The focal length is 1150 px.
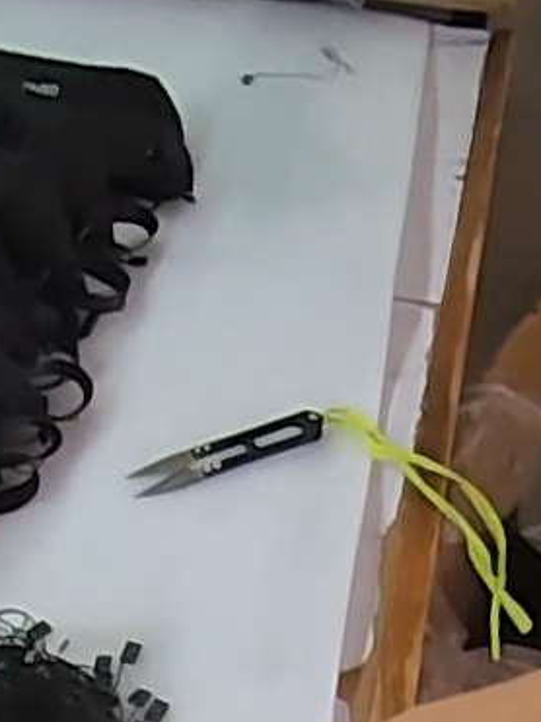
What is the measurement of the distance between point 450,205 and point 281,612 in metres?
0.336

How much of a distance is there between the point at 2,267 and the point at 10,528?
0.151m

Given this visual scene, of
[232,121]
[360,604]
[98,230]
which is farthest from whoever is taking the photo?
[232,121]

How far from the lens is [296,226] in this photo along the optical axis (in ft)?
2.379

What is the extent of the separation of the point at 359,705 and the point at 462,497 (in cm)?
13.4

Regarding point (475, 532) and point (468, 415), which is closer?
point (475, 532)

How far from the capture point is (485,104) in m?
0.850

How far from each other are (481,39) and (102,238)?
0.410m

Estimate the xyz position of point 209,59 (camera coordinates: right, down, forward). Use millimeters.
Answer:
(-44, -212, 835)

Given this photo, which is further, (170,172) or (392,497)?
(170,172)

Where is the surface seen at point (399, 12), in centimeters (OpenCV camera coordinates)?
(10.0, -27.1, 93.5)

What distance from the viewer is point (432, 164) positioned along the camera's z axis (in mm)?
797

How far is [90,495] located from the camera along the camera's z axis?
564mm

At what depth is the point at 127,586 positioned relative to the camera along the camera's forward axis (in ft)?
1.792

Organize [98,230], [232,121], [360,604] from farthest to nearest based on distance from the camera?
[232,121] > [98,230] > [360,604]

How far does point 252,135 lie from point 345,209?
0.277 feet

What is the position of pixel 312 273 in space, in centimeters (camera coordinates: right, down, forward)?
(2.5, -5.2, 70.1)

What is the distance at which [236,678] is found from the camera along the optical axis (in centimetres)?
53.9

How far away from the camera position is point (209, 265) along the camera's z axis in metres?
0.696

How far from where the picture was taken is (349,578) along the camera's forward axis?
55.0 centimetres

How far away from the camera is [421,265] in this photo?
71.9cm

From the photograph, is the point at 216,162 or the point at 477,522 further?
the point at 216,162

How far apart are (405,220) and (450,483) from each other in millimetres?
221
